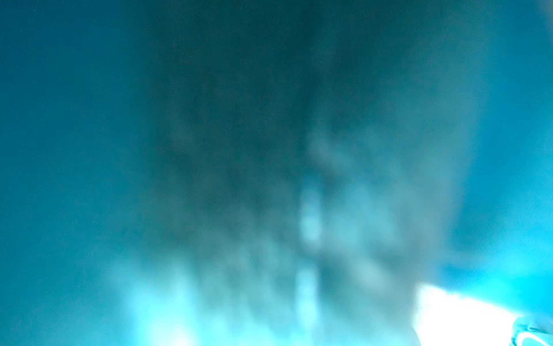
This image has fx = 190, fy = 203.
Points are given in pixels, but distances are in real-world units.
### Can you measure the spot at pixel [289, 328] to the spot at pixel [295, 299]?
21 millimetres

### What's the z-distance of the spot at pixel [289, 328] from the camera?
59 millimetres

### Quick one: depth of the spot at pixel [249, 311]?
45 millimetres

### How far is the spot at pixel [295, 299] from me, looking through this camera?
46 millimetres

### quick q: the spot at pixel [302, 333] under 78 millimetres from the cam?
Yes

### camera to the spot at pixel [236, 325] distance pls
63 millimetres

### The spot at pixel [234, 290] from the spot at pixel [249, 311], distance?
7 millimetres

### Estimate depth: the spot at pixel [249, 305].
45 millimetres

